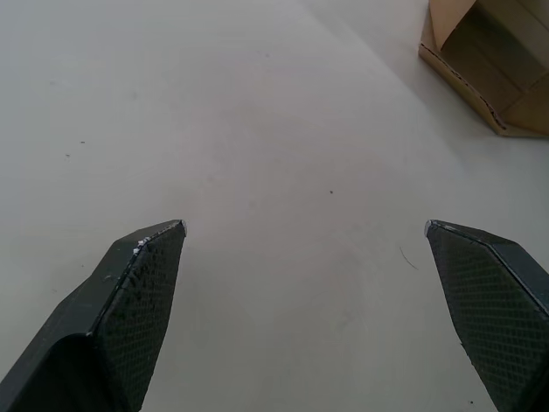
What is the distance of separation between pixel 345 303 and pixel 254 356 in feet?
0.119

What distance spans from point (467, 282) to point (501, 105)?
151 millimetres

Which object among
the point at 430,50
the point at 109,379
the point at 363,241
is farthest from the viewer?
the point at 430,50

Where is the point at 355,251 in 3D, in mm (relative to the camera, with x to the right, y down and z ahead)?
(30, 17, 127)

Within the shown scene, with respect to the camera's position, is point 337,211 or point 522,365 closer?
point 522,365

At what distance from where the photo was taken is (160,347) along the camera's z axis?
0.080 meters

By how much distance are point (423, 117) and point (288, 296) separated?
0.118 m

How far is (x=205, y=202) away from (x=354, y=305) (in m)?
0.062

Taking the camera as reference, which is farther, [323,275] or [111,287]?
[323,275]

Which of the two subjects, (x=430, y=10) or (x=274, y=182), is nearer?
(x=274, y=182)

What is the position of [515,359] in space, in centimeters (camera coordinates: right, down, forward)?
(4.4, 2.8, 6.3)

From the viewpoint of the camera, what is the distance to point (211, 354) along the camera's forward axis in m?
0.093

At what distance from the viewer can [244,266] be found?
0.112 m

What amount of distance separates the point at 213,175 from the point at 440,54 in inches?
5.96

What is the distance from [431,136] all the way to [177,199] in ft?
0.409

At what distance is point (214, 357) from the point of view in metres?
0.093

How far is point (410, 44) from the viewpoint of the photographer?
194 millimetres

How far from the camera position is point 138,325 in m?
0.067

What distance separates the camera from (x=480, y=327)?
0.074 meters

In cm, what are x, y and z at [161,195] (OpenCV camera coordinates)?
(-3.8, -0.3, 11.5)

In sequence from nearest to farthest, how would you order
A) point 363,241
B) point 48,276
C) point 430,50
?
point 48,276 < point 363,241 < point 430,50

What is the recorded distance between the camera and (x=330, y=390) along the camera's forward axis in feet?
0.335

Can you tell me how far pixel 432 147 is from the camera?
0.163m
